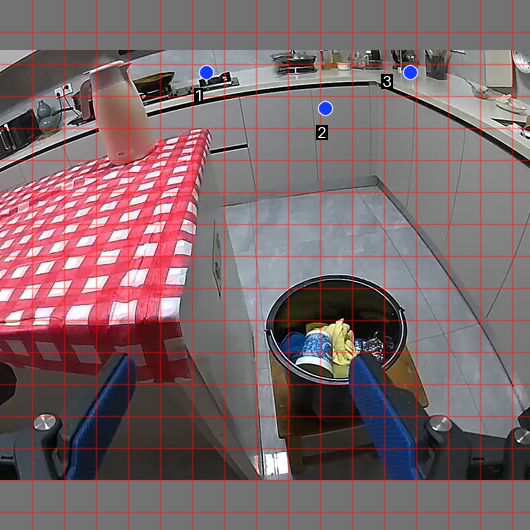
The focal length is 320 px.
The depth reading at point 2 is 1.9 m.
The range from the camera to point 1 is 2.1 m.
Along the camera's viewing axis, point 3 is 1.9 m out.
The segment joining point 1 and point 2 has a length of 1.0 m.
